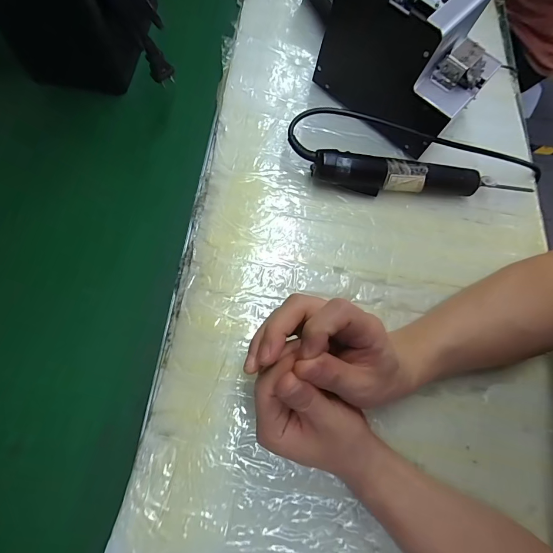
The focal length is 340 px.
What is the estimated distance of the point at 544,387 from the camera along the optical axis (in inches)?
14.40

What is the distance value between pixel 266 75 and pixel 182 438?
452mm

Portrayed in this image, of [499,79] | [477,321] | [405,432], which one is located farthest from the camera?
[499,79]

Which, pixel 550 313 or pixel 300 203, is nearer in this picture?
pixel 550 313

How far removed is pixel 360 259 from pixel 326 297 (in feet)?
0.202

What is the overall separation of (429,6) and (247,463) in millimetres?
505

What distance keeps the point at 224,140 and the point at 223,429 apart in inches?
12.90

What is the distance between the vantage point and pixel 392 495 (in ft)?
0.852

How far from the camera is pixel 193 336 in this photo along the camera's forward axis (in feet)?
1.129

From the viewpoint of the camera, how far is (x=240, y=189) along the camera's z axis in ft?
1.290

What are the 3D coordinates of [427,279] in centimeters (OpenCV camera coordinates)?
(17.3, 0.2, 39.0)

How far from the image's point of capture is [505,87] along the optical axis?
19.65 inches

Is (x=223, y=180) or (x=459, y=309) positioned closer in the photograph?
(x=459, y=309)

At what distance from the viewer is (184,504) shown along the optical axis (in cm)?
30.3

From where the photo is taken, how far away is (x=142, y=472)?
30.3cm

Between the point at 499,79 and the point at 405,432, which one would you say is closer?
the point at 405,432

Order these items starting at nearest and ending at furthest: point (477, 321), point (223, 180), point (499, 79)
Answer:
point (477, 321), point (223, 180), point (499, 79)

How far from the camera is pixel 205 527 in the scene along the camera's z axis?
301 millimetres

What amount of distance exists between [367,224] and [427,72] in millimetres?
180

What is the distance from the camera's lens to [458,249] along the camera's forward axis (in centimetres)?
41.1

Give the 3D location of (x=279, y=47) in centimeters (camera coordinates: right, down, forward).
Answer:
(0.3, -32.9, 46.2)

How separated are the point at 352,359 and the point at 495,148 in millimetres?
457

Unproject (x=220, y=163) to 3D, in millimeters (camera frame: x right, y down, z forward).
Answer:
(-69, -140, 403)
